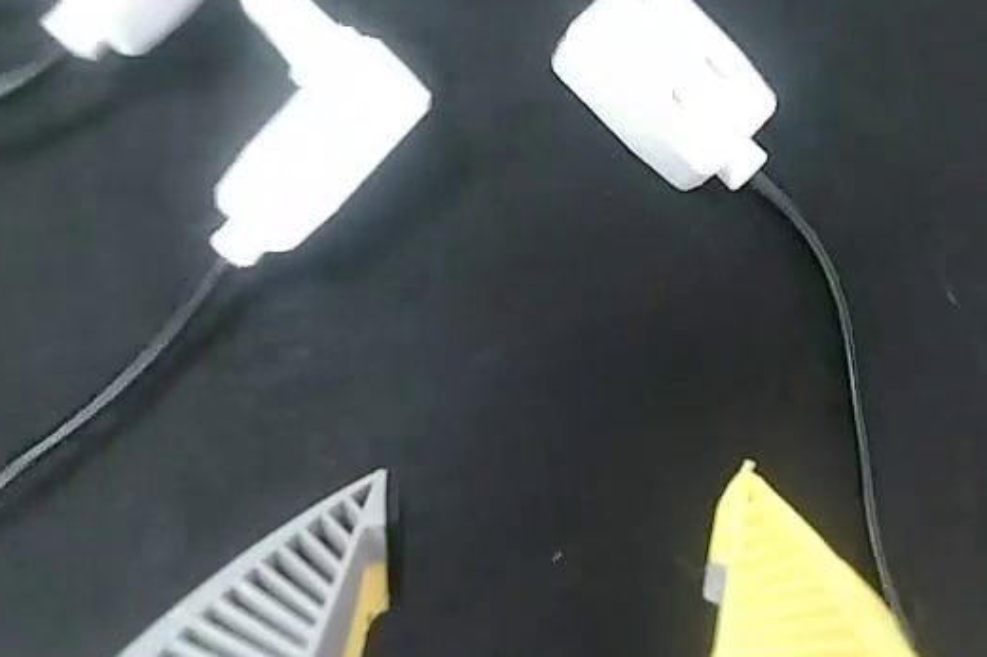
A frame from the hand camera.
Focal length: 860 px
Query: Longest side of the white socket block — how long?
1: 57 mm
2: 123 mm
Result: 1: 57 mm
